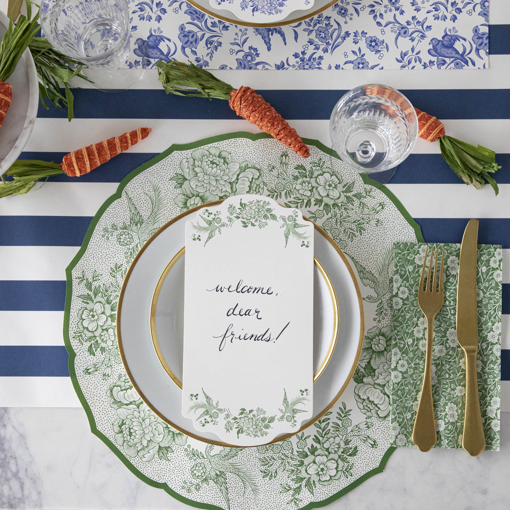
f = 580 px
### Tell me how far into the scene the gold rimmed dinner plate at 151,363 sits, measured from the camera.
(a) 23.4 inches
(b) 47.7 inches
a

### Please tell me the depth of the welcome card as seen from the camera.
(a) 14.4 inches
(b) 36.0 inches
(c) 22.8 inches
c

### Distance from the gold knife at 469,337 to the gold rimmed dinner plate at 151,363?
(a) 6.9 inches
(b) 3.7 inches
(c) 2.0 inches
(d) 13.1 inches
d

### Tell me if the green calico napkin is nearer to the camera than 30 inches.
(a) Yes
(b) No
a

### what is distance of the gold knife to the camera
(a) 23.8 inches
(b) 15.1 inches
a

